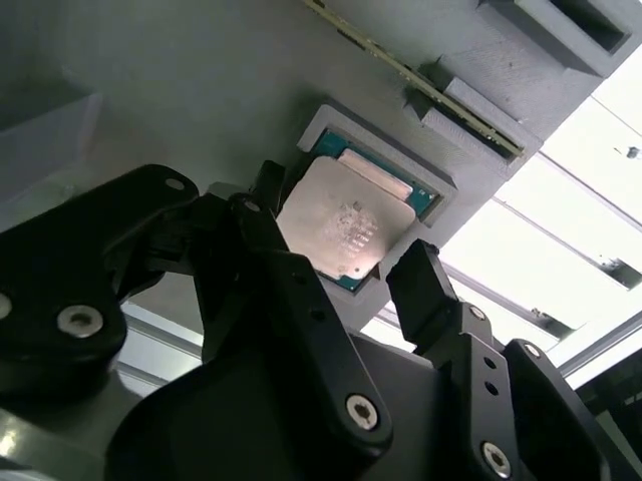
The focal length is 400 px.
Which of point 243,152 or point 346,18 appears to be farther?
point 243,152

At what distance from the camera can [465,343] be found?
0.095 meters

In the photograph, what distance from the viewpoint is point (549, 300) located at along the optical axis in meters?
0.187

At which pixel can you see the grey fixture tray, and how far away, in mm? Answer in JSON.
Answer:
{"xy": [202, 90], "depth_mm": 137}

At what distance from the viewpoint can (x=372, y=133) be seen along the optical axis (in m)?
0.133

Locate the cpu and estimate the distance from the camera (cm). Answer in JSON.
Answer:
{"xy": [346, 223], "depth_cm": 14.6}

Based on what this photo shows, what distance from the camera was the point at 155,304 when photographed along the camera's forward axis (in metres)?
0.192

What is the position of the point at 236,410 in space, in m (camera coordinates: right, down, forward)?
(-0.013, 0.027, 0.062)

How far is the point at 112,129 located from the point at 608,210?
0.199m

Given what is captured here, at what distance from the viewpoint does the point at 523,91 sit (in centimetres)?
13.1

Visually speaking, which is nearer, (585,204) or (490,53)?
(490,53)

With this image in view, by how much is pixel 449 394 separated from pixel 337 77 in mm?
102

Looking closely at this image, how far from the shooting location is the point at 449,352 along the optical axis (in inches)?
3.85

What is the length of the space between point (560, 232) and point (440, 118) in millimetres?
93

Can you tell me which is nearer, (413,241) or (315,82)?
(315,82)

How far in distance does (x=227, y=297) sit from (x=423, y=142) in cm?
8.9

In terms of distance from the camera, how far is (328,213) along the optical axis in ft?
0.472

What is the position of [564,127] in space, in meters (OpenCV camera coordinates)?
(0.090, -0.041, 0.145)

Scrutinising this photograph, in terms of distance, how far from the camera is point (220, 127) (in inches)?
5.66
